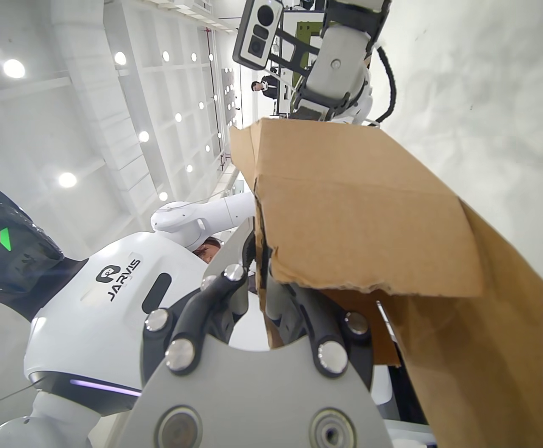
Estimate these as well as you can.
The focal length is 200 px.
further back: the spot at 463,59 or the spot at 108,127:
the spot at 108,127
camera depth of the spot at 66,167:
3.61 m
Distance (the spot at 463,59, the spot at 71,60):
5.56 m
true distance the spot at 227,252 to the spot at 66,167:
5.21 m
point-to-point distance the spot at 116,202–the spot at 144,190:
0.68 m
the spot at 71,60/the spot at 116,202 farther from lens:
the spot at 116,202
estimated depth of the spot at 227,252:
0.10 m
